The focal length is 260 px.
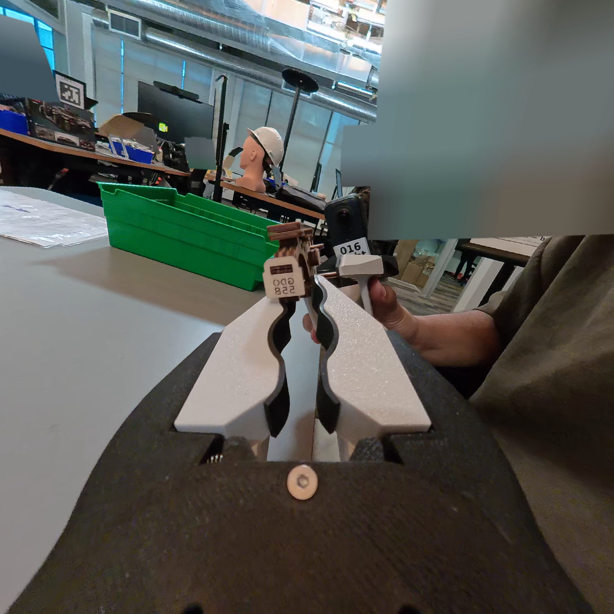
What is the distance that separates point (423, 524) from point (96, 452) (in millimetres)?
203

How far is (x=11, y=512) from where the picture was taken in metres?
0.130

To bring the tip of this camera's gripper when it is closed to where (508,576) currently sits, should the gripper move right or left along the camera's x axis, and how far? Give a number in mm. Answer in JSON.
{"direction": "right", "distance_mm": 31}

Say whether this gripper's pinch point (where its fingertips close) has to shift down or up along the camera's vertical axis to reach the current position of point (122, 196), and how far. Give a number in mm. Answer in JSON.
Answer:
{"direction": "up", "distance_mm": 160}

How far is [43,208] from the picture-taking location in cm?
51.9

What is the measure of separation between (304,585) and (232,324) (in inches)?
2.95

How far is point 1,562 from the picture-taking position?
0.115m

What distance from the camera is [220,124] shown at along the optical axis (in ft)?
3.571

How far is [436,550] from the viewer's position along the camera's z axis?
42 millimetres

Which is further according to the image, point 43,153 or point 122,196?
point 43,153

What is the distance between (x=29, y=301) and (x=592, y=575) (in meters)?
0.484

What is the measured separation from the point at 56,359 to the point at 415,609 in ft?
0.954

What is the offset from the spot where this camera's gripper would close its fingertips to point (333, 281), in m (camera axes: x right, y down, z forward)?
(0.025, -0.010, 0.092)

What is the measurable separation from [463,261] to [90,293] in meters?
5.401

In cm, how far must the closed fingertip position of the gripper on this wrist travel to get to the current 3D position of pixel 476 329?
30.4

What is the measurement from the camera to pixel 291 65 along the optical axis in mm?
4353

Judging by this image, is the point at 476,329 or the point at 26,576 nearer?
the point at 26,576

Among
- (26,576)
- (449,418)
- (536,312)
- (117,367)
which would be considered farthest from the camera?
(536,312)

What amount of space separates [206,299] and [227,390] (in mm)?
340

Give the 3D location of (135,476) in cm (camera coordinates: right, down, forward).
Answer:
(-3.6, 3.6, 5.4)

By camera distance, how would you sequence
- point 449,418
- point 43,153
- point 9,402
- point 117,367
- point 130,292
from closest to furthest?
point 449,418
point 9,402
point 117,367
point 130,292
point 43,153

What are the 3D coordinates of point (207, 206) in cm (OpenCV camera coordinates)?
(-23.2, -23.3, 59.7)

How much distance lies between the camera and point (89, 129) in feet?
6.319

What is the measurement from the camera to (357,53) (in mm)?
3573

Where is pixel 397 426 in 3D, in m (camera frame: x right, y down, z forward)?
(0.023, 0.030, 0.064)

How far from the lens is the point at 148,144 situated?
3.111 m

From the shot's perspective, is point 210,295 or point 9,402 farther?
point 210,295
